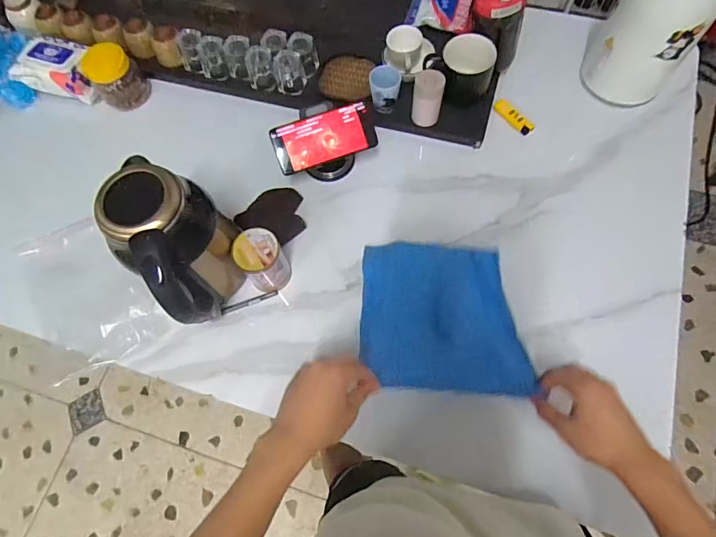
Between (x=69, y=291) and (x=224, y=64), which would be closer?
(x=69, y=291)

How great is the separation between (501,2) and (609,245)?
431 millimetres

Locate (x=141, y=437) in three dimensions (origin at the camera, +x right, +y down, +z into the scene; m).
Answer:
(-0.643, 0.502, 1.302)

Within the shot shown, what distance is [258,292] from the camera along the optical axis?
711 mm

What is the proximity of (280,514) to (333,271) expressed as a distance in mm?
857

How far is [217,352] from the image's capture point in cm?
68.1

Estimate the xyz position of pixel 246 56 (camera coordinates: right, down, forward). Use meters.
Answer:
(-0.204, -0.388, 0.803)

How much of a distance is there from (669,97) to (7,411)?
1.836 meters

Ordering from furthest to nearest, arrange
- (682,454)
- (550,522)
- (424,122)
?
(682,454), (424,122), (550,522)

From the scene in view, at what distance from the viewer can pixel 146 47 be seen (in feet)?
2.782

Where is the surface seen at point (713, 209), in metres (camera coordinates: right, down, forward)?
(1.215, -0.201, 1.496)

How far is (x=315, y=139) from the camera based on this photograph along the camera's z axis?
0.706 m

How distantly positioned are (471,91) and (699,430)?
1254 millimetres

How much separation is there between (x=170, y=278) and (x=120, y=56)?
20.71 inches

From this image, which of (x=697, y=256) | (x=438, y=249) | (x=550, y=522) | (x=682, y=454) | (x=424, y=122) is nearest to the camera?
(x=550, y=522)

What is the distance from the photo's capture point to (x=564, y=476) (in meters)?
0.606

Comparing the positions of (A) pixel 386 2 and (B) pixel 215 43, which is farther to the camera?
(A) pixel 386 2

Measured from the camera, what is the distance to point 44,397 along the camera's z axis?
132.2 cm

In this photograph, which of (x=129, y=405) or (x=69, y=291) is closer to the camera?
(x=69, y=291)

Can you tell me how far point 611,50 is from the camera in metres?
0.738

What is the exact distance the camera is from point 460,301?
620mm

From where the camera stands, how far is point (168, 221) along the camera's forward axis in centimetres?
52.7

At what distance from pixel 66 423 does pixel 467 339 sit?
1.305 m
